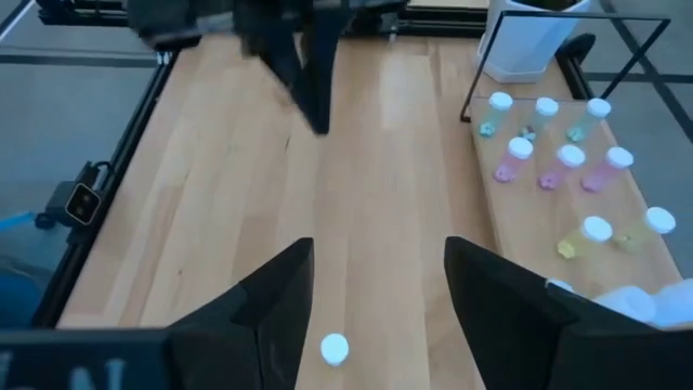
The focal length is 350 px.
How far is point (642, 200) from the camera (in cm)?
43.8
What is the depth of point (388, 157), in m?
0.53
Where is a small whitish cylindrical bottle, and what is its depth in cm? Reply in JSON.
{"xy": [592, 233], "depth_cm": 34.7}
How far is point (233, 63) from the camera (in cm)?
65.1
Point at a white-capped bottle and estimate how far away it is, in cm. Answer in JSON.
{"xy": [545, 113], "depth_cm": 44.3}
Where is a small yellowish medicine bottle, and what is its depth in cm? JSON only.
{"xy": [655, 223], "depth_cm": 35.4}
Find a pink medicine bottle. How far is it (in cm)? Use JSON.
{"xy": [518, 153], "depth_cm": 40.4}
